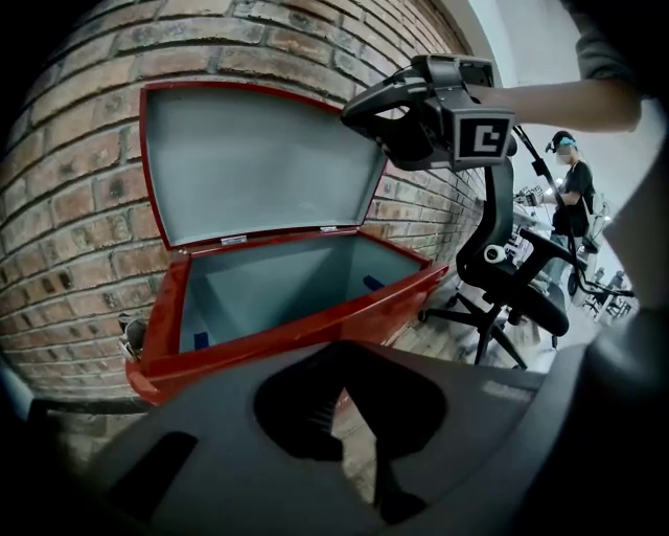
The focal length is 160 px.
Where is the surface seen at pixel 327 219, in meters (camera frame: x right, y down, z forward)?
(-0.017, -0.092, 0.302)

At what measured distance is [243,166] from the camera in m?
0.173

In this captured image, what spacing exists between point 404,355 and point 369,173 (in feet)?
1.112

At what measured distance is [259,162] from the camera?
0.602 feet

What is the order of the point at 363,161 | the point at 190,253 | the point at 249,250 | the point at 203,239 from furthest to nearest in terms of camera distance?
the point at 363,161 > the point at 249,250 > the point at 203,239 > the point at 190,253

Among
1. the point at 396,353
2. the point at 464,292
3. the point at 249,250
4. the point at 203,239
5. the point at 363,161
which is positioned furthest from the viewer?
the point at 464,292

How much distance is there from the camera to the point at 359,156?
270mm

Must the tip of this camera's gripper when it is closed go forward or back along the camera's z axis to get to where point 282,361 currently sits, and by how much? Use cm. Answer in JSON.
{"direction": "back", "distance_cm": 4.4}

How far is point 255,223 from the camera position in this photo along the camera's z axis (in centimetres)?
22.1

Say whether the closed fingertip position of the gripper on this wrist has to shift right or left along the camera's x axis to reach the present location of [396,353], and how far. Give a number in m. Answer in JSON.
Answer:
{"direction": "right", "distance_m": 0.024}

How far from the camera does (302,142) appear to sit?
20.1 centimetres

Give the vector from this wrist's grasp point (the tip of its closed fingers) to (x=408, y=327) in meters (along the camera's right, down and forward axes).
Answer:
(0.375, 0.274, 0.658)

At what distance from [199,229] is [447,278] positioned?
5.255 ft

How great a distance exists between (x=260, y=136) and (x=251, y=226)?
13.0 centimetres

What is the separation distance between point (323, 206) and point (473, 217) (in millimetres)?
1355

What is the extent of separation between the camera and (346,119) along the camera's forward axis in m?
0.151

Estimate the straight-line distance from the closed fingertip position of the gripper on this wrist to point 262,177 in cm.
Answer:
23.0

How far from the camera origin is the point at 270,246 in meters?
0.245

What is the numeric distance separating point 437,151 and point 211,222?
28.6 centimetres

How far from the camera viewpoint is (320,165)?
0.238 m

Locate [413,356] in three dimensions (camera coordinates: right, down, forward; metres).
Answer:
(0.039, 0.046, 0.069)

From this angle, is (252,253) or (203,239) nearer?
(203,239)

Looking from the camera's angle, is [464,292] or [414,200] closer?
[414,200]

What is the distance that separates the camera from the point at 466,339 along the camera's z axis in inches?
27.34

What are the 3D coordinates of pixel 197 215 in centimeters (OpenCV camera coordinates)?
(-18.6, -6.8, 16.5)

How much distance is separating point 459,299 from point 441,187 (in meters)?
0.848
